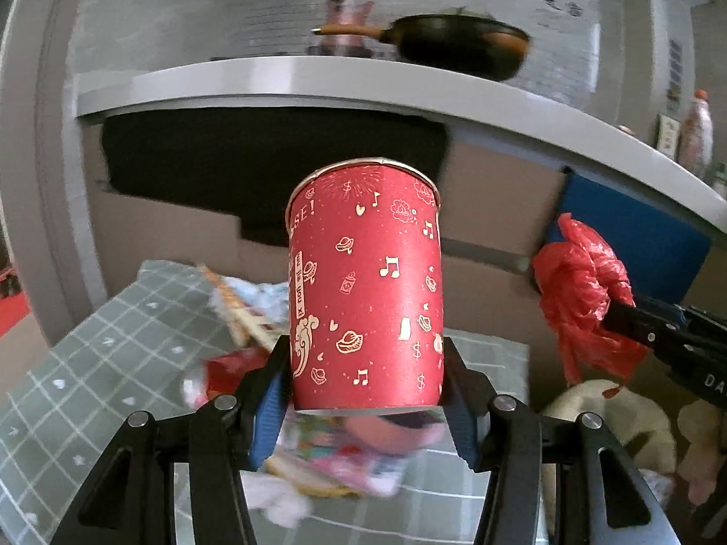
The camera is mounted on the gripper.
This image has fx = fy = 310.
**is the red paper cup @ 366,288 thinner than 2.8 in across**
Yes

**What's the distance from my viewpoint to the red paper cup @ 366,288 in inches?**
3.6 in

